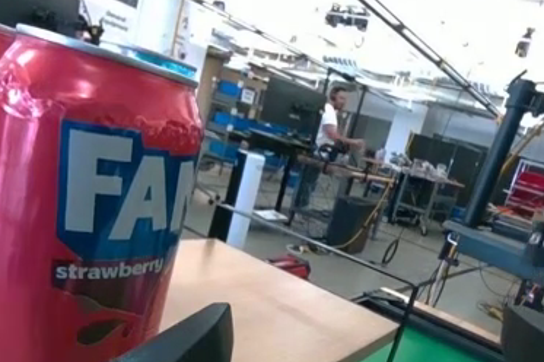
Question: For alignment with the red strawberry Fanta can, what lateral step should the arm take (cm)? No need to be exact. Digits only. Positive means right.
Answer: -8

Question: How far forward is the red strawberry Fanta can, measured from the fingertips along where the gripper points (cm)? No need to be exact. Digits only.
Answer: 3

